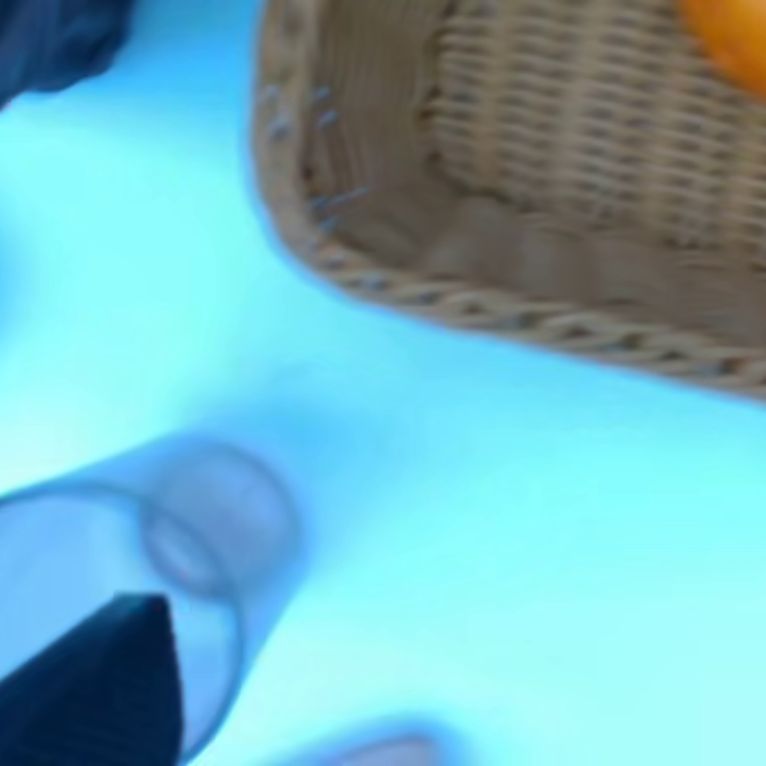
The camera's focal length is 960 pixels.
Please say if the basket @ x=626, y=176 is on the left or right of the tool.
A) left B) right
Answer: B)
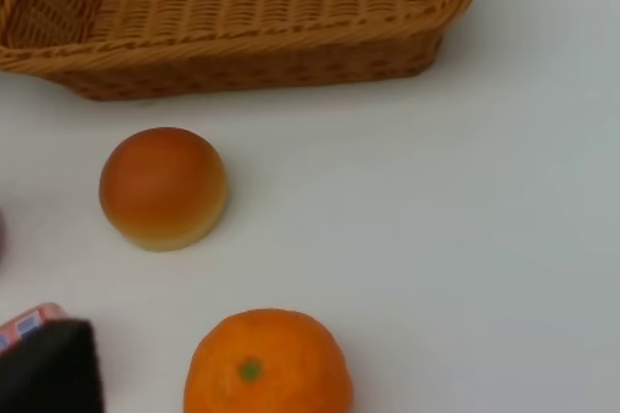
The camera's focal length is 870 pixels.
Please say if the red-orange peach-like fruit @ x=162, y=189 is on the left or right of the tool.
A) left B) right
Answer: A)
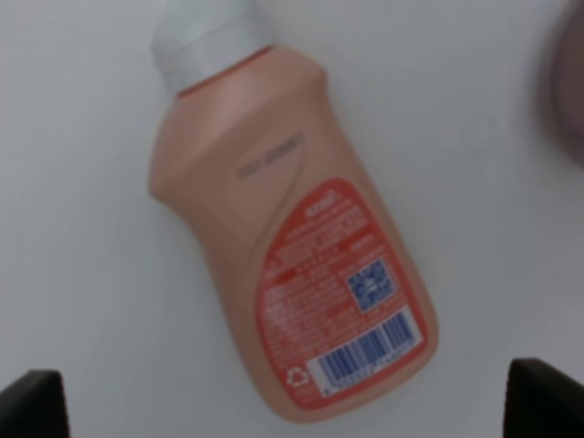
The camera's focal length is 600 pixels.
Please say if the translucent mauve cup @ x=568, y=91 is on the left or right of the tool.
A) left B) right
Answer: B)
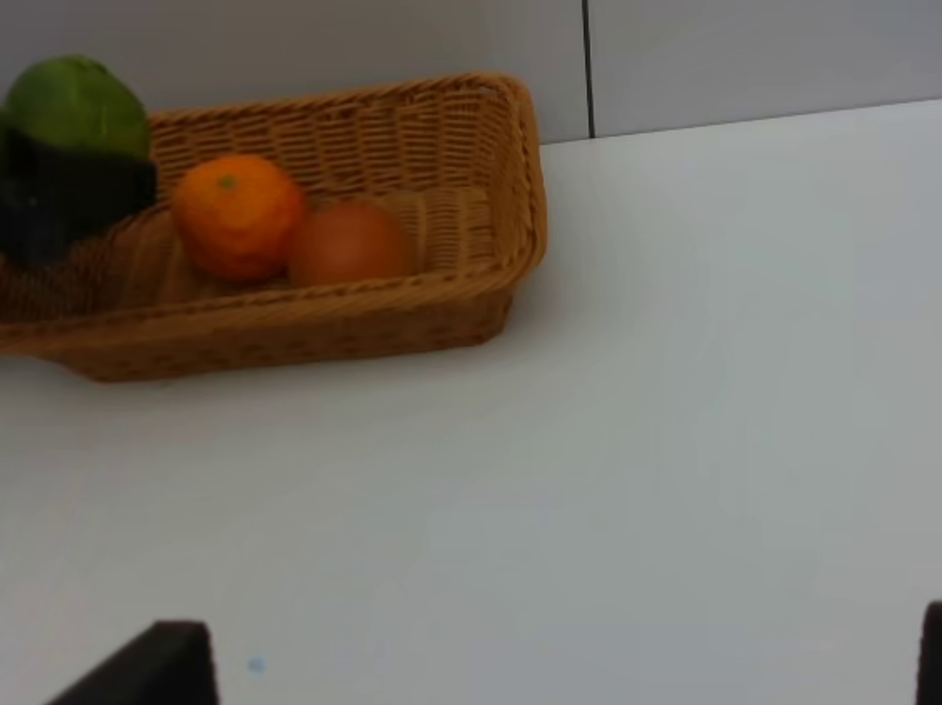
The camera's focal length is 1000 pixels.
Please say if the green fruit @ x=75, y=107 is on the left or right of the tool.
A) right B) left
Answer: B)
